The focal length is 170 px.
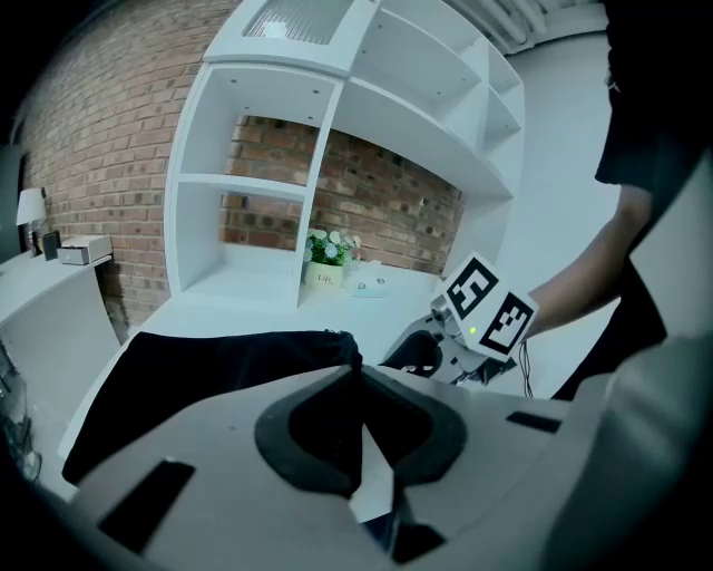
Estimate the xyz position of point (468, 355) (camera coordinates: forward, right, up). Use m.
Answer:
(0.140, 0.112, -0.070)

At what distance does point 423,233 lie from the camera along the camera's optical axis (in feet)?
2.478

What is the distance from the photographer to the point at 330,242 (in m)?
0.472

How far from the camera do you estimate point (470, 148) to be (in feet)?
1.093

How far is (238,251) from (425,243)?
2.580 ft

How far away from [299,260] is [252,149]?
1.539 feet

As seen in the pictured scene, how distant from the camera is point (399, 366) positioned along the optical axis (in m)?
0.229

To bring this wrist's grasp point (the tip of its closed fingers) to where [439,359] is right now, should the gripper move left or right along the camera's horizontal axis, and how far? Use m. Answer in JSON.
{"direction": "right", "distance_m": 0.087}

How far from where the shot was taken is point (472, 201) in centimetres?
65.4

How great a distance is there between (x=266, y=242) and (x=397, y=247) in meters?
0.542

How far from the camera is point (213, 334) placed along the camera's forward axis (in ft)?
0.754

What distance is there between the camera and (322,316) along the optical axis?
1.231ft

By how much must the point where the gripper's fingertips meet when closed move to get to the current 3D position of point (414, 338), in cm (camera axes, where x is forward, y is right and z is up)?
(11.3, 7.6, -2.3)

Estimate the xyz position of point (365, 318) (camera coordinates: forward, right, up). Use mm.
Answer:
(416, 28, -87)

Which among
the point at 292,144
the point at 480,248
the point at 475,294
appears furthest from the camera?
the point at 480,248

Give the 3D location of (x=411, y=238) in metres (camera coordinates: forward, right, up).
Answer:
(0.745, 0.264, 0.214)

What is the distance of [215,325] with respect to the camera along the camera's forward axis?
24.9 centimetres

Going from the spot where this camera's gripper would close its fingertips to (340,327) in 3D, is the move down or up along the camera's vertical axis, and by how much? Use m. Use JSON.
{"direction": "down", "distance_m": 0.040}

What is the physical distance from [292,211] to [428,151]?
1.638 feet

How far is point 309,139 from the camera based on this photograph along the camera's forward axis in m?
0.464

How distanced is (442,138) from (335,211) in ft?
1.377

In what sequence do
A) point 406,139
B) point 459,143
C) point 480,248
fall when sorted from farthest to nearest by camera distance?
point 480,248 > point 406,139 > point 459,143

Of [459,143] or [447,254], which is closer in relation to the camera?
[459,143]

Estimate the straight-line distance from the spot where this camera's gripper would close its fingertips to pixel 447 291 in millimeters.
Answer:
129

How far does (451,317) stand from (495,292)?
0.204 feet

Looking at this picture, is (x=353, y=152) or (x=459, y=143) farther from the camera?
(x=353, y=152)
